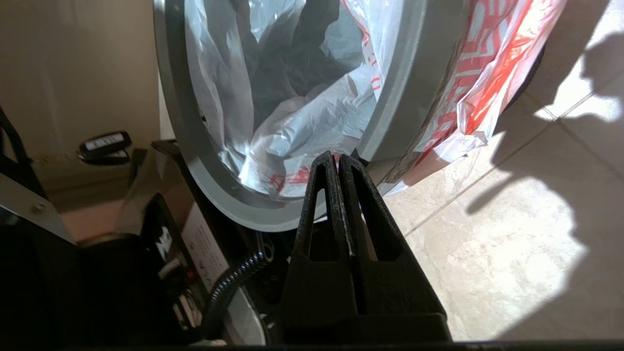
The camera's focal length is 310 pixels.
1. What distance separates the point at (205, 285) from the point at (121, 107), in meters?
~0.871 metres.
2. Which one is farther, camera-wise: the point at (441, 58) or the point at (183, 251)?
The point at (183, 251).
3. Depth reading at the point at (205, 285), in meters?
~0.408 metres.
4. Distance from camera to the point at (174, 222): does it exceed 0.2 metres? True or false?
True.
